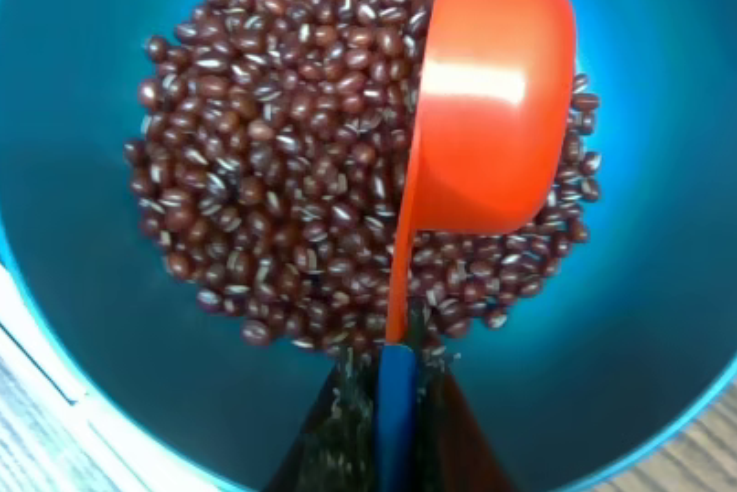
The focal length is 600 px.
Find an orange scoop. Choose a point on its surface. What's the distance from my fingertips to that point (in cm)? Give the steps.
Where the fingertips would meet: pixel (408, 393), depth ≈ 9.5 cm
Orange scoop: pixel (502, 42), depth ≈ 11.3 cm
Ahead = object depth - fingertip depth = 11.3 - 9.5 = 1.8 cm
Right of the fingertips ≈ 1.8 cm
Down from the fingertips ≈ -6.0 cm
Straight-line distance = √(ahead² + right² + down²) = √(1.8² + 1.8² + (-6.0)²) = 6.5 cm
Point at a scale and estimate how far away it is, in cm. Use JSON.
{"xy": [152, 476], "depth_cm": 18.7}
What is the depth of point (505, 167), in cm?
11.7
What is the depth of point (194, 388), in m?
0.125
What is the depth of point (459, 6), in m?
0.115
